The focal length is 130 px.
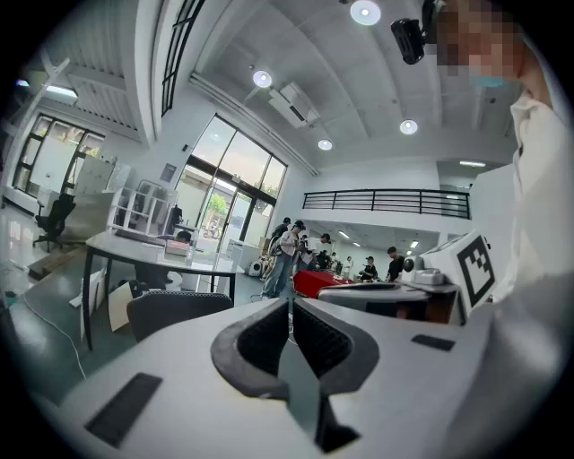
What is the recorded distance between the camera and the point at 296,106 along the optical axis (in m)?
3.102

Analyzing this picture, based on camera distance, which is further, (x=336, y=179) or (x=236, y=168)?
(x=336, y=179)

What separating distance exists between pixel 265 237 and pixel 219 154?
3.483 meters

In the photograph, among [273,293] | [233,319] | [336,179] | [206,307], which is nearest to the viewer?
[233,319]

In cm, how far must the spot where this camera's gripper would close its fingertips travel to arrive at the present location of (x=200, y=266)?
101.3

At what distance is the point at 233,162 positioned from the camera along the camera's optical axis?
4.251 metres

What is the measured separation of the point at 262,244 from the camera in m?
4.936

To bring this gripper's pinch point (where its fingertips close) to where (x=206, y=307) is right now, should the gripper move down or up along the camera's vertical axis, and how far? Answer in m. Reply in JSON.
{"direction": "down", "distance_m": 0.226}

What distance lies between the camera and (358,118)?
3682 millimetres

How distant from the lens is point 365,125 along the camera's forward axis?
389.8 centimetres

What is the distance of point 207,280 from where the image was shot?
1.584 metres

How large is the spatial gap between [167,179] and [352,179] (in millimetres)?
6134

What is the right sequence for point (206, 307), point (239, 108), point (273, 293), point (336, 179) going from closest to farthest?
point (206, 307) < point (273, 293) < point (239, 108) < point (336, 179)

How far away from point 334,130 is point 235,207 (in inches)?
190.37

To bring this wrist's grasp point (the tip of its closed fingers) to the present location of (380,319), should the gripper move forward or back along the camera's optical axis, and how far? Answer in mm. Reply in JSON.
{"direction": "back", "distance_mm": 50}

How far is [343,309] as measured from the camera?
82 millimetres

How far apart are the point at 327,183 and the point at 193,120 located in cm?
544.8

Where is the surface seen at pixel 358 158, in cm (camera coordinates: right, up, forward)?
(285.1, 298.8, 491.9)

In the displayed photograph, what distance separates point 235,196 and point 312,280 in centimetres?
397.0

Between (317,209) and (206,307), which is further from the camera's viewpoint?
(317,209)

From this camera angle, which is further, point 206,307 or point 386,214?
point 386,214

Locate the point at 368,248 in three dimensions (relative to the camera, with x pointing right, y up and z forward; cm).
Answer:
(358.7, -87.2, 568.2)

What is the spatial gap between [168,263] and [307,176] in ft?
21.349

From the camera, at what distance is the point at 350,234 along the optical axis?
220.00 inches

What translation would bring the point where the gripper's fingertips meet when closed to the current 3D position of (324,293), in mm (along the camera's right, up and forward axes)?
(25, -7, 10)

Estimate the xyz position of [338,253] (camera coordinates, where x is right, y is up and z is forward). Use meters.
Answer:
(2.390, -1.154, 6.381)

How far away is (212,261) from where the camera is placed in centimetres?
109.5
